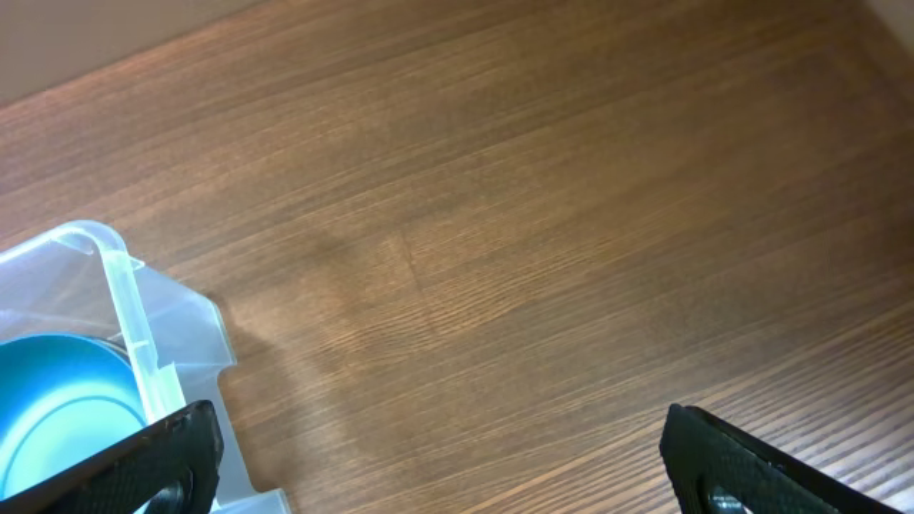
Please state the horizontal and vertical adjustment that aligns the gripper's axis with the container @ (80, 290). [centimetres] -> left by 26, down by 8
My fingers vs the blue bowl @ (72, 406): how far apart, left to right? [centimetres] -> left by 30
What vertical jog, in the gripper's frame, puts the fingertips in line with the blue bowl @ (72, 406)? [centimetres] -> down by 19
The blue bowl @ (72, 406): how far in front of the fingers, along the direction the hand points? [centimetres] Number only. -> 20
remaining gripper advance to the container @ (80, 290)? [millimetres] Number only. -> 201
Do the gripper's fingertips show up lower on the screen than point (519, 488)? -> no
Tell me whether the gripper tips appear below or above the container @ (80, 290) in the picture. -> below
